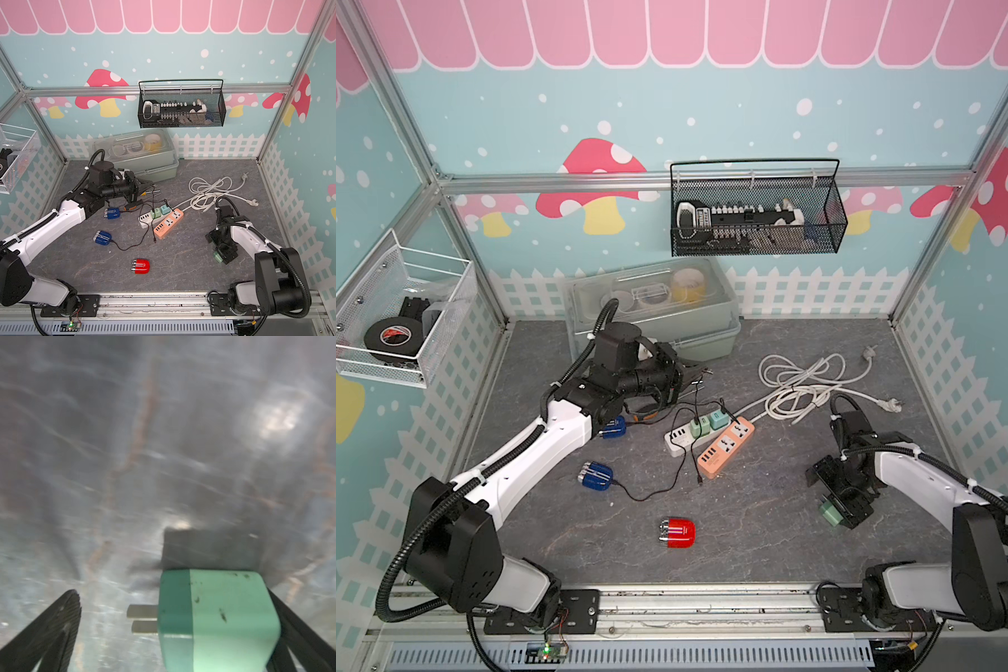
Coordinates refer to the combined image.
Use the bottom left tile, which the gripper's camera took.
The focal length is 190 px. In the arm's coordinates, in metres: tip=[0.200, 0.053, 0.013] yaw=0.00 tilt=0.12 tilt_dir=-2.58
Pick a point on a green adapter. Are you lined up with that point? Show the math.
Green adapter: pixel (220, 615)
Where the gripper would land: (166, 605)
Error right in the image ≈ 0.023 m
Error up in the image ≈ 0.018 m (as if seen from straight overhead; perspective puts the point's pixel below the landing spot)
Image right, in the arm's axes = (cos(yaw), sin(yaw)) = (cos(0.00), sin(0.00)) = (1.000, 0.000)
Image up, in the arm's axes = (-sin(yaw), cos(yaw)) = (0.000, 1.000)
Move = error right * image right + error up * image up = 0.023 * (1.000, 0.000) + 0.018 * (0.000, 1.000) = (0.023, 0.018) m
Target = tip + move = (0.200, 0.053) + (0.023, 0.018) = (0.223, 0.071) m
Length of the move = sqrt(0.023^2 + 0.018^2) = 0.029 m
Lined up (within 0.02 m)? 0.029 >= 0.02, so no
